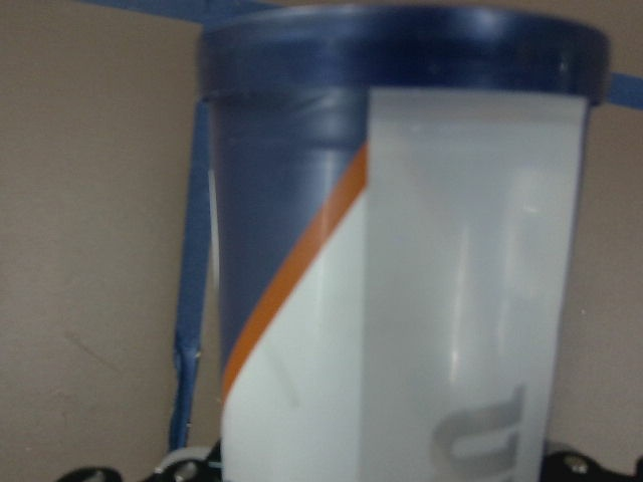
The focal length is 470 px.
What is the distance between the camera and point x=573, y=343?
17.7 cm.
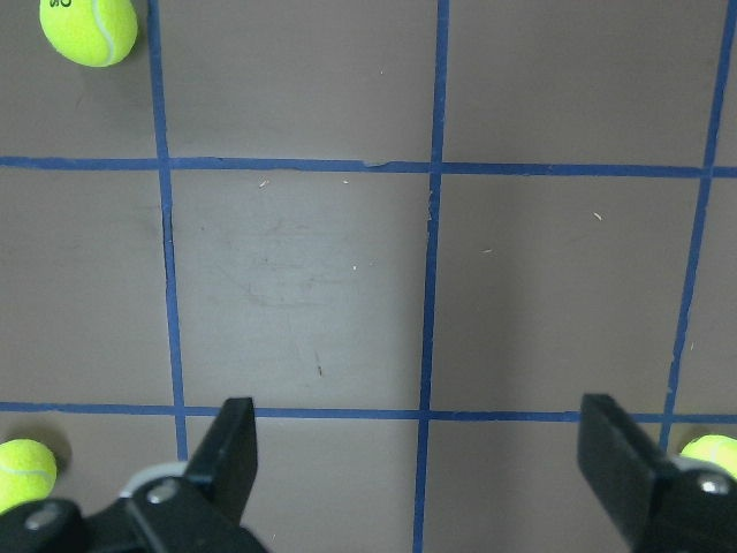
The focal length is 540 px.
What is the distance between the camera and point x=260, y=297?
49.8 cm.
